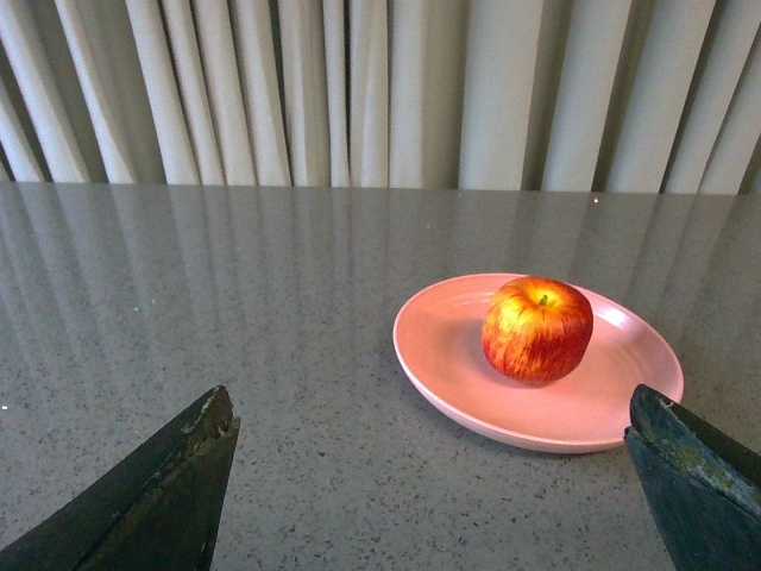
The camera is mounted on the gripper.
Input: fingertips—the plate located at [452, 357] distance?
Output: 26.1 centimeters.
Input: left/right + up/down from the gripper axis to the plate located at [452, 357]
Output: Right: 4.6 centimeters and down: 15.1 centimeters.
